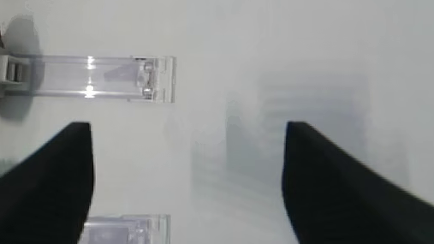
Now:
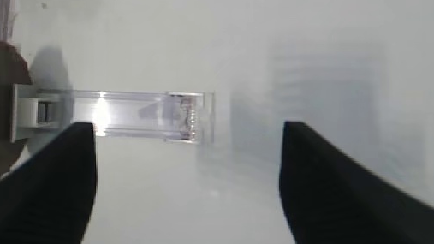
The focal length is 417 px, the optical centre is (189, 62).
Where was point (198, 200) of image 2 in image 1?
[159, 156]
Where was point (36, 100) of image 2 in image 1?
[6, 56]
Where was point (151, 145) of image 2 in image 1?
[116, 105]
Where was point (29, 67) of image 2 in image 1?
[2, 33]
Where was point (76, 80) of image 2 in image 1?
[46, 46]
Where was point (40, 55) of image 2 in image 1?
[13, 24]
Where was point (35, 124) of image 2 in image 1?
[4, 79]
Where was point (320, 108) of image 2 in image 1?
[272, 71]
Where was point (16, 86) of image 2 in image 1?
out of view
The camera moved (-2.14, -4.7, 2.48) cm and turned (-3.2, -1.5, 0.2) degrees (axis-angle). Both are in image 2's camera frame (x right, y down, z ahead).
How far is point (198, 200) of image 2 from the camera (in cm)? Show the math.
Same point in image 1: (159, 156)
Lens distortion: small
Corrected for the turn = (159, 156) rotated by (3.2, 1.5, -0.2) degrees = (171, 132)
Shift in y = 132 - 200 = -68 px
Pixels from centre = 132 - 62 = 70 px
Depth = (focal length × move down - pixels from centre × move ahead) / shift = (417 × (-4.7) - 70 × 2.48) / (-68) = (-1959.9 - 173.6) / (-68) = -2133.5 / (-68) = 31.4 cm
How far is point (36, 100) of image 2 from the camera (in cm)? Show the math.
Same point in image 1: (6, 56)
Lens distortion: small
Corrected for the turn = (6, 56) rotated by (3.2, 1.5, -0.2) degrees = (18, 33)
Shift in y = 33 - 100 = -67 px
Pixels from centre = 33 - 62 = -29 px
Depth = (focal length × move down - pixels from centre × move ahead) / shift = (417 × (-4.7) - (-29) × 2.48) / (-67) = (-1959.9 - (-71.92)) / (-67) = -1887.98 / (-67) = 28.2 cm
